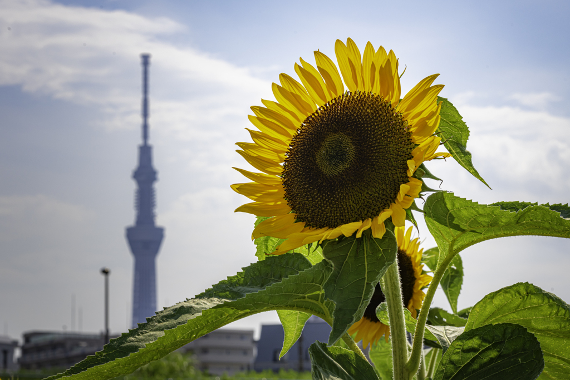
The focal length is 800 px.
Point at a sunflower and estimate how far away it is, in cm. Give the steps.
Pixel: (339, 147)
Opposite edges: (252, 236), (435, 74)
Apparent span = sqrt((435 - 252)^2 + (236 - 74)^2) = 244 px
Physical span ≈ 26.4 cm
Depth = focal length * physical span / apparent span = 800 * 26.4 / 244 = 86.6 cm
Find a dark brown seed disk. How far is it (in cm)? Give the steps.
Pixel: (347, 161)
Opposite edges: (298, 220), (390, 104)
Apparent span = sqrt((390 - 298)^2 + (220 - 104)^2) = 148 px
Physical span ≈ 15.9 cm
Depth = focal length * physical span / apparent span = 800 * 15.9 / 148 = 85.9 cm
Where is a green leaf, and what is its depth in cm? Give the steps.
Pixel: (355, 276)
Opposite edges: (328, 343), (371, 232)
Apparent span = sqrt((371 - 328)^2 + (343 - 232)^2) = 119 px
Physical span ≈ 12.5 cm
Depth = focal length * physical span / apparent span = 800 * 12.5 / 119 = 84.0 cm
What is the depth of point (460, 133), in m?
0.867
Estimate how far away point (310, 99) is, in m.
0.876
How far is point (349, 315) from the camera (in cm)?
84.1
